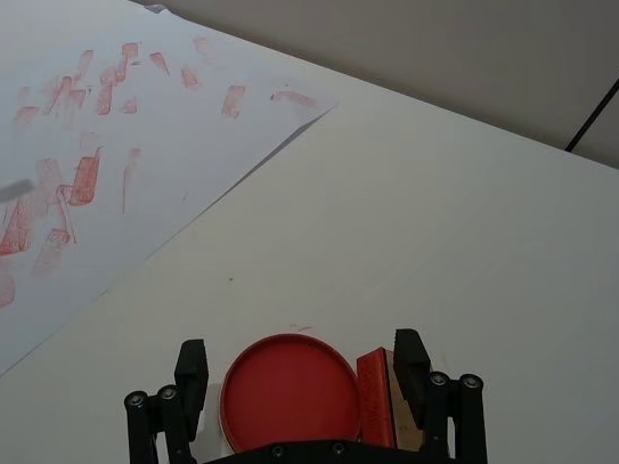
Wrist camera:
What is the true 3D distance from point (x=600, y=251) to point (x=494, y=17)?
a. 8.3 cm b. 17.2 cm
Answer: b
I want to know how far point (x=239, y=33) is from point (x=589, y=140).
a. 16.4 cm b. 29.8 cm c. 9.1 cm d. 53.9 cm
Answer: b
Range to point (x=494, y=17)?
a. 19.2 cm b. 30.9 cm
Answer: b
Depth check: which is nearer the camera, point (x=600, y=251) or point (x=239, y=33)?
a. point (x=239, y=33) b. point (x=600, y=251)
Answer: b
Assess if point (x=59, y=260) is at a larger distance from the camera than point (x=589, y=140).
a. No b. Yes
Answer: a
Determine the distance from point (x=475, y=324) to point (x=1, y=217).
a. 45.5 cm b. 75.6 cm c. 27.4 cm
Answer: c
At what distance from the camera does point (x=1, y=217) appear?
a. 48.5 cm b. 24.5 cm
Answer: b
